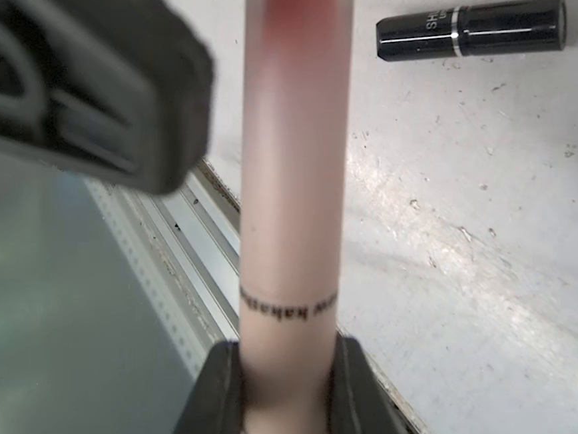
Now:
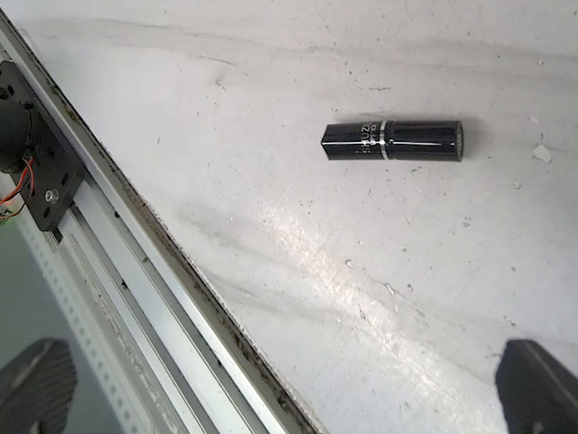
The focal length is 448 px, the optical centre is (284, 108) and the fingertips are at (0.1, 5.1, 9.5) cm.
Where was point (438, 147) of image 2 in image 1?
[532, 33]
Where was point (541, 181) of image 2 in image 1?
out of view
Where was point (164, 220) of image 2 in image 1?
[210, 161]
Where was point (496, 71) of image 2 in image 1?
out of view
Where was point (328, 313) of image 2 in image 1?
[391, 259]
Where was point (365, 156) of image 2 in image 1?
[431, 53]
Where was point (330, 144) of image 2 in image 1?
[386, 43]
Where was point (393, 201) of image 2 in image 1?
[468, 129]
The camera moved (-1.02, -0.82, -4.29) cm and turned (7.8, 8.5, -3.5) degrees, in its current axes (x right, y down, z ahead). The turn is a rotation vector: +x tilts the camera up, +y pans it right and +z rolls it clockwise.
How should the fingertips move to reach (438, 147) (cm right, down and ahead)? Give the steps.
Same point in image 1: (532, 33)
Lens distortion: small, but non-square pixels can throw off triangulation
Estimated depth: about 23.0 cm
Right of the camera = (x - centre x) * depth / focal length = (438 - 284) * 23.0 / 448 = 7.9 cm
Down from the camera = (y - centre y) * depth / focal length = (147 - 108) * 23.0 / 448 = 2.0 cm
From the fingertips = (right, down, depth) - fingertips = (7.9, 2.0, 23.0) - (0.1, 5.1, 9.5) = (7.8, -3.1, 13.5) cm
Between the fingers? no
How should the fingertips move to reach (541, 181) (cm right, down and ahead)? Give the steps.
Same point in image 1: out of view, so can't triangulate
Estimated depth: about 21.7 cm
Right of the camera: about 12.5 cm
Down from the camera: about 3.3 cm
From the fingertips = (right, down, depth) - fingertips = (12.5, 3.3, 21.7) - (0.1, 5.1, 9.5) = (12.4, -1.8, 12.2) cm
Between the fingers? no
